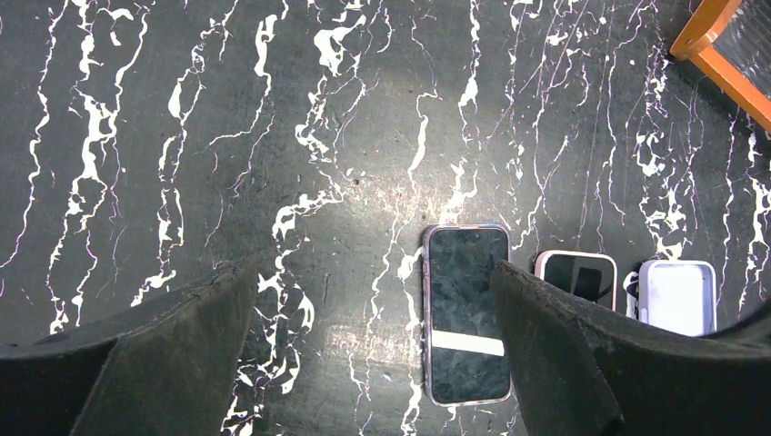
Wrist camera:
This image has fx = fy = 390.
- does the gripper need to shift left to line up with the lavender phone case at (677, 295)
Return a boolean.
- False
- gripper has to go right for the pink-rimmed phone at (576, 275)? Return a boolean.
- True
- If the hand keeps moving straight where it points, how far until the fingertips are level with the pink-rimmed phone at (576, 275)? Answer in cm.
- It's 10.1 cm.
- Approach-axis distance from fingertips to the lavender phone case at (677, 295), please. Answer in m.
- 0.099 m from the fingertips.
